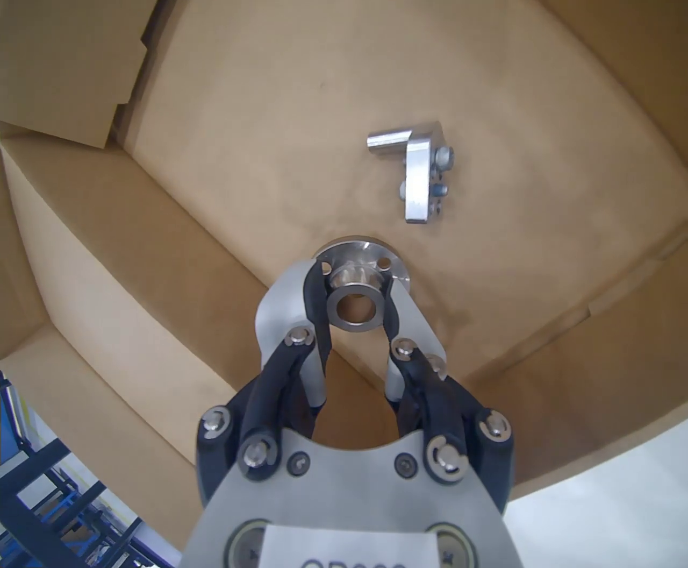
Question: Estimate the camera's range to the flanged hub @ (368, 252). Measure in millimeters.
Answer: 137mm

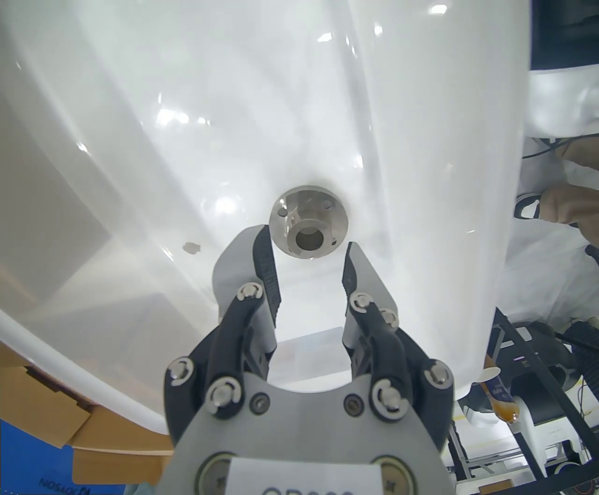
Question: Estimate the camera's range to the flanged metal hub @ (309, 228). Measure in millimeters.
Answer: 141mm

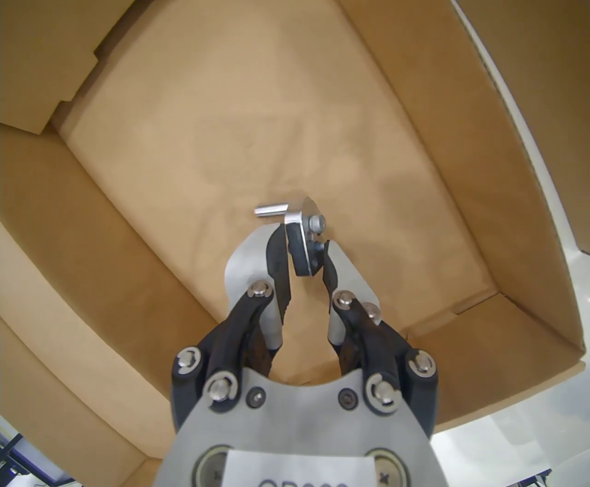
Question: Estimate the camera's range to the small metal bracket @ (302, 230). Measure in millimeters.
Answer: 123mm

